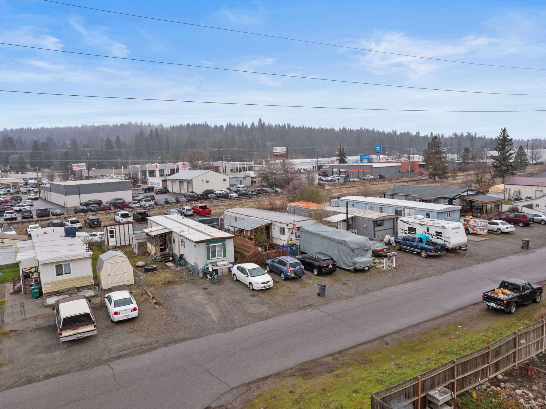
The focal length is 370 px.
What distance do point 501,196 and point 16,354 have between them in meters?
51.4

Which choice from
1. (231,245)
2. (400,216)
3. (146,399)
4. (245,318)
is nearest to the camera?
(146,399)

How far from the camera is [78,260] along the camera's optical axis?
20.7 metres

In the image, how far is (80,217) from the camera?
4375cm

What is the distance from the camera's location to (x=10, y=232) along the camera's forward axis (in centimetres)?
3358

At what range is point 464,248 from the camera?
2701 cm

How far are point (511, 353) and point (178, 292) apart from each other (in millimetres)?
15315

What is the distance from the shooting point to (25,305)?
1952 centimetres

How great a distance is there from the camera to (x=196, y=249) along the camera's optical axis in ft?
76.1

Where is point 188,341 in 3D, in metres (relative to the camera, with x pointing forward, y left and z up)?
(14.55, 3.29, -5.37)

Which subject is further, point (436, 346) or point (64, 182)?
point (64, 182)

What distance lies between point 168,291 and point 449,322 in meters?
14.1

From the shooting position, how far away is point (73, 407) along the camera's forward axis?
10.6 m

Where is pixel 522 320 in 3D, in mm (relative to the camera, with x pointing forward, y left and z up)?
(15563, -10712, -5007)

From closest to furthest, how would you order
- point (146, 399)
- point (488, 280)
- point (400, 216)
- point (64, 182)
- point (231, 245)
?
point (146, 399), point (488, 280), point (231, 245), point (400, 216), point (64, 182)

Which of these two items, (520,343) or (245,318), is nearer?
(520,343)

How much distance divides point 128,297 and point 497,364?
48.7ft

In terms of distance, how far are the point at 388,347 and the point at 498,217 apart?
97.6 feet

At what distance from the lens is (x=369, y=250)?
77.9 feet

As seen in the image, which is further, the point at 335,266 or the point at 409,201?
the point at 409,201

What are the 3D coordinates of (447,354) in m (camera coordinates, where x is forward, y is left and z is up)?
(12.88, -6.16, -5.30)

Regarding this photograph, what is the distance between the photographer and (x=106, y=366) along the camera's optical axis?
12.8 m

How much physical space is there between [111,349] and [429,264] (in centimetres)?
1937
